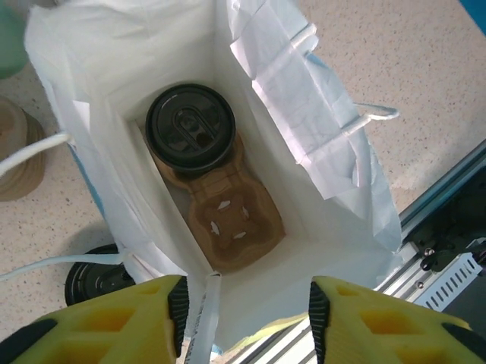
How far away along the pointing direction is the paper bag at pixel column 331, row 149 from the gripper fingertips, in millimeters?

approximately 109 mm

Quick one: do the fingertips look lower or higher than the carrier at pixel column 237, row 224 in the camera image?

lower

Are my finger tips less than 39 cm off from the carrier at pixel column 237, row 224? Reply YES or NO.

YES

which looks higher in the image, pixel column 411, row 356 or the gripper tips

the gripper tips

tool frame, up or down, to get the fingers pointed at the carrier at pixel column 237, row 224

down

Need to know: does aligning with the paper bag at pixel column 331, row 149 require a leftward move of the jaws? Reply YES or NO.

NO

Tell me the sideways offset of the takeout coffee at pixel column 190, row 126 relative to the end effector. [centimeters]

5.6 cm to the left

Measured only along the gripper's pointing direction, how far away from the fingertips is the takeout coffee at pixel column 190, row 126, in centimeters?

approximately 20.9 cm

